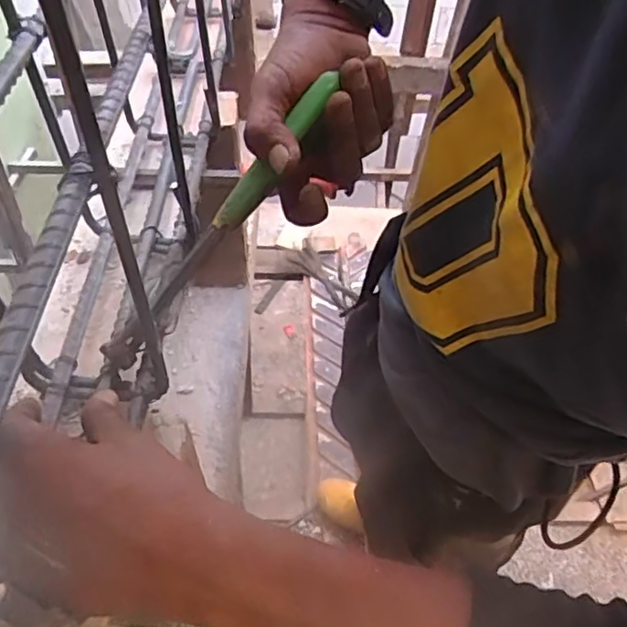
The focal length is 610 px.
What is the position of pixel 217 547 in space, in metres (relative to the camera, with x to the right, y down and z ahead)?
(-0.043, 0.106, 0.277)

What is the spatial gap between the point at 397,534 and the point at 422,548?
41 mm

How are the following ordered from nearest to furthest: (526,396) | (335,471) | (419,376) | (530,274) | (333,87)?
1. (530,274)
2. (333,87)
3. (526,396)
4. (419,376)
5. (335,471)

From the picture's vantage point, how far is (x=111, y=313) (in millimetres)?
464

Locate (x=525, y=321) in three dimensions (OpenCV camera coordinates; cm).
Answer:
(11.3, 0.4, 32.5)

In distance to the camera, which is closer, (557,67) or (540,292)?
(557,67)

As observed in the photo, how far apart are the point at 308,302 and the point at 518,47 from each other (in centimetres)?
161.8

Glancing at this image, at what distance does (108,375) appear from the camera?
39.0 cm

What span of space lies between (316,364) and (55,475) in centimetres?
143.2

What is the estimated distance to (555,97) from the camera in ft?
0.846

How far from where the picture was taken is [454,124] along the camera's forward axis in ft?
1.113

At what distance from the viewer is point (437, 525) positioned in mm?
536

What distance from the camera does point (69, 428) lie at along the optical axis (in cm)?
39.5

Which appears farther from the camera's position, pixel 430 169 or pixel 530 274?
pixel 430 169

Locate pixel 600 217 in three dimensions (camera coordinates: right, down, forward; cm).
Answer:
(11.4, -3.8, 24.2)

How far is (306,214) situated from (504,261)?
0.459ft

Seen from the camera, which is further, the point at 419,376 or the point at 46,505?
the point at 419,376

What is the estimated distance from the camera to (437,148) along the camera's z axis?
0.358m

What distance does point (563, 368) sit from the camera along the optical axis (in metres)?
0.331

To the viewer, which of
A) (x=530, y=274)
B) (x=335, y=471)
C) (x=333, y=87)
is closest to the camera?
(x=530, y=274)

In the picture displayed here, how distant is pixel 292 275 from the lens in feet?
6.448

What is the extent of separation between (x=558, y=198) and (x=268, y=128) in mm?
164
